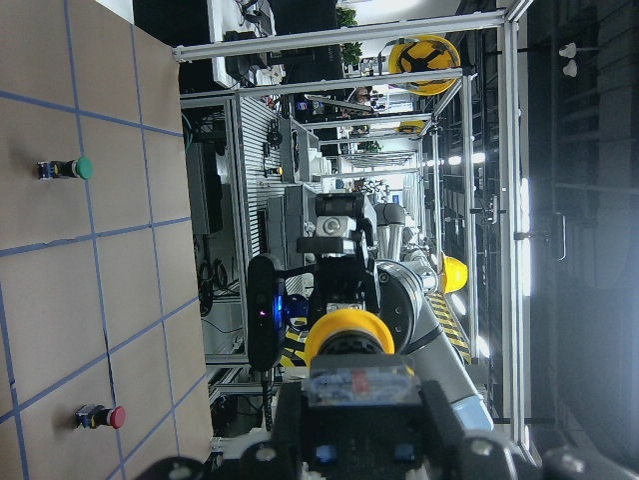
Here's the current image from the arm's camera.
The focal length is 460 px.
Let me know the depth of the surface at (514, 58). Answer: 128.0cm
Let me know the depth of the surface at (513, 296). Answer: 161.1cm
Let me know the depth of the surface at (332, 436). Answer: 13.1cm
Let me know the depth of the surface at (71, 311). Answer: 84.4cm
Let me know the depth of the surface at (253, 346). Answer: 33.9cm
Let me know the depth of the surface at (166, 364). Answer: 119.2cm
